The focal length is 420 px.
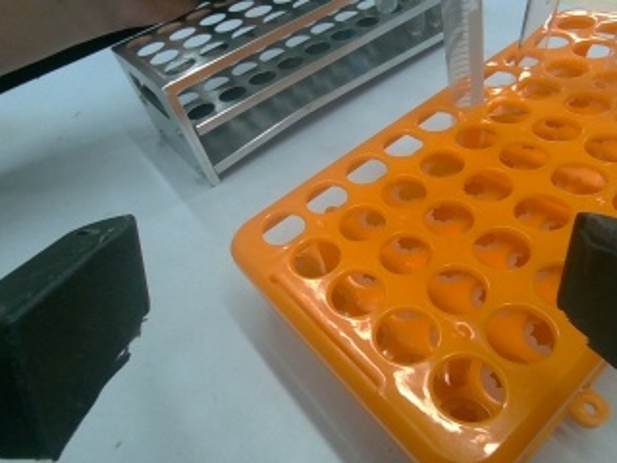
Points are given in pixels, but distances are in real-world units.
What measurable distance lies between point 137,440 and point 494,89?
0.735 ft

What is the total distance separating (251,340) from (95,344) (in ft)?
0.41

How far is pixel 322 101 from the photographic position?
0.970 feet

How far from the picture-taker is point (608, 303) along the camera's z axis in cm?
7.2

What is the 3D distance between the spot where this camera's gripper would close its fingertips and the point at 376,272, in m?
0.03

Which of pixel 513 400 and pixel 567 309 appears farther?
pixel 513 400

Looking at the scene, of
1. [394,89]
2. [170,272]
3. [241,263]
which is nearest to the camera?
[241,263]

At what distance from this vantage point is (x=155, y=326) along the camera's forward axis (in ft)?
0.69

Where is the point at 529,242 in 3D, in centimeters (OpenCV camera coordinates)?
(7.3, 0.3, 13.6)

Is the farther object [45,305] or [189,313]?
[189,313]

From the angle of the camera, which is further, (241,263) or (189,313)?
(189,313)

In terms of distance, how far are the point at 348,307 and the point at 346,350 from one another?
1.7 centimetres

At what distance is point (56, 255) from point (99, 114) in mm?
374

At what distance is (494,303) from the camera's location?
0.12m

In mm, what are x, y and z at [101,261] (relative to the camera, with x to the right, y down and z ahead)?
(-36, 5, 75)

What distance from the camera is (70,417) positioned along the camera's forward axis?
0.218 feet

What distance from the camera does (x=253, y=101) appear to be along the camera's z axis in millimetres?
263

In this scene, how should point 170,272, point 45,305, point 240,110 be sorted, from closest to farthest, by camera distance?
1. point 45,305
2. point 170,272
3. point 240,110

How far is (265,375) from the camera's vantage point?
17.9 cm

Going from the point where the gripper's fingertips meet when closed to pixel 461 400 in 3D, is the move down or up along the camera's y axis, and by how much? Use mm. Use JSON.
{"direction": "down", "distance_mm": 40}

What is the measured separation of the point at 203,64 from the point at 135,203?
107 mm

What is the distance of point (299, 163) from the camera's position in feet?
0.91

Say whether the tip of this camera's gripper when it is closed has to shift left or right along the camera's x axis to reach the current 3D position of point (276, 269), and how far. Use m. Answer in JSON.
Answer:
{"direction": "left", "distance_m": 0.024}

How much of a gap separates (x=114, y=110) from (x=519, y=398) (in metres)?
0.40

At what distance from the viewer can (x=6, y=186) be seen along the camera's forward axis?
34.2 cm

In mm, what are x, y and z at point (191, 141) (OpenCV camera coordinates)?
(-70, -54, 255)

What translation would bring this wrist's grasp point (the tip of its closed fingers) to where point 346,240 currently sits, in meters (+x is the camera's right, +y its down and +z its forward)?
(0.002, -0.003, 0.043)
